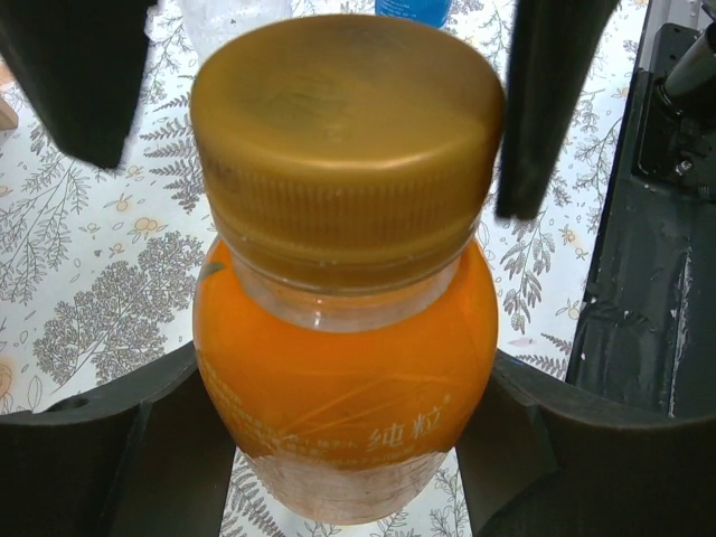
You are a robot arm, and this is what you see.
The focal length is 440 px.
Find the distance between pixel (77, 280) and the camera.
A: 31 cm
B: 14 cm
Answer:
A
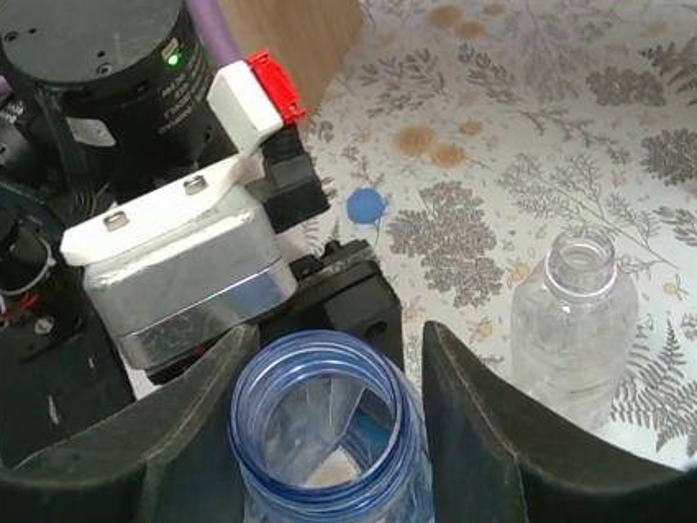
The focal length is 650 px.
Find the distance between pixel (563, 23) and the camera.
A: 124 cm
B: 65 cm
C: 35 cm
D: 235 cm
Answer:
B
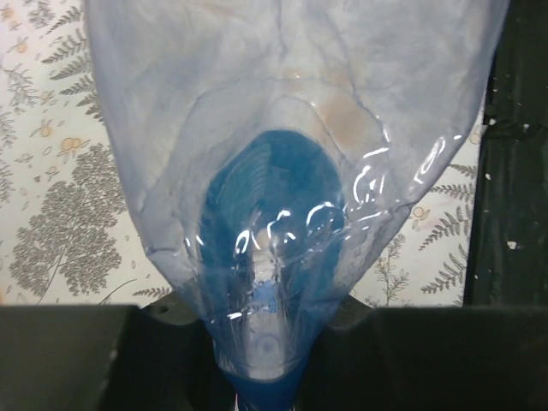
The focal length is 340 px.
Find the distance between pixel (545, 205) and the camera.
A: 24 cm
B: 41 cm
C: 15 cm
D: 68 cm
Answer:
A
